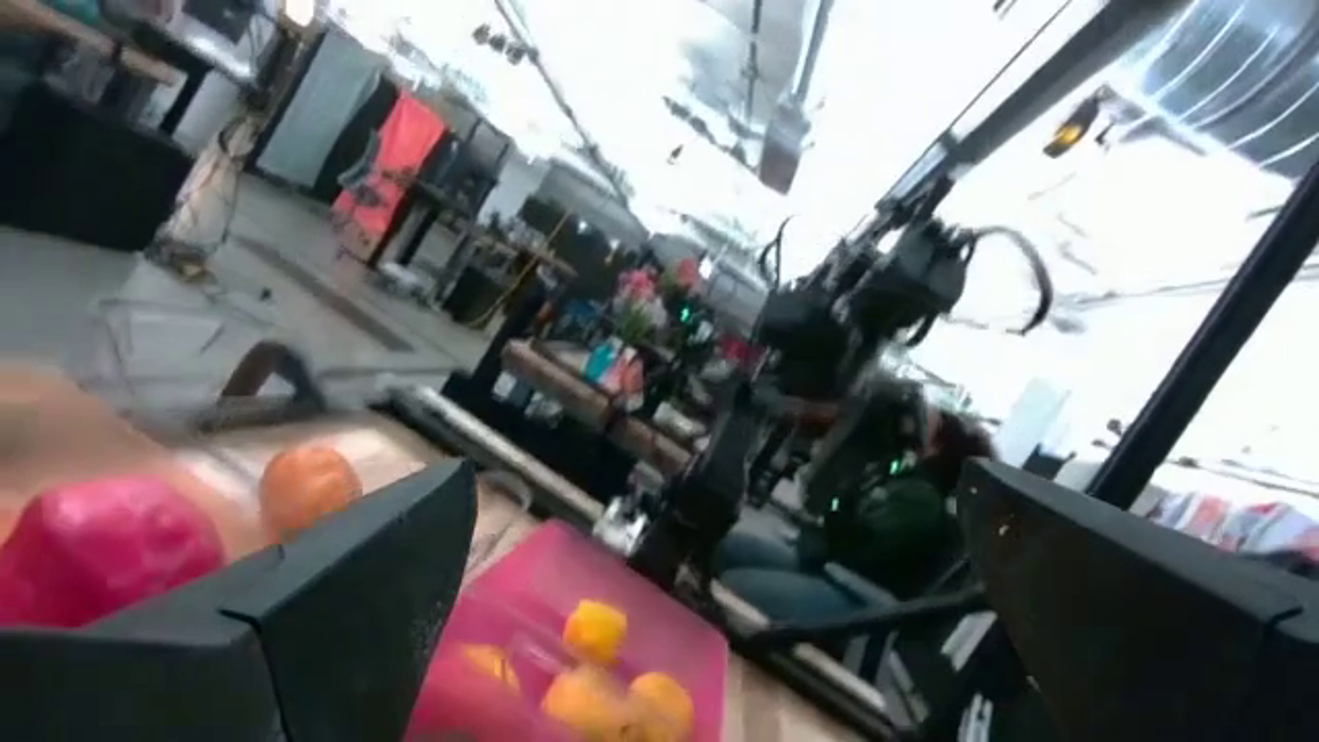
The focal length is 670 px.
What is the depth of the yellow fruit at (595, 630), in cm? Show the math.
Physical size ≈ 4.8 cm
Opposite edges: (568, 617), (622, 644)
Size in the image = √((622 - 568)² + (644 - 617)²) = 60 px
Distance from the camera = focal length × physical size / size in the image = 670 × 4.8 / 60 = 53.6 cm
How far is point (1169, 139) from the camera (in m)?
3.01
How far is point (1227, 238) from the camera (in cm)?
314.7
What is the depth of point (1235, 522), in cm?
263.3
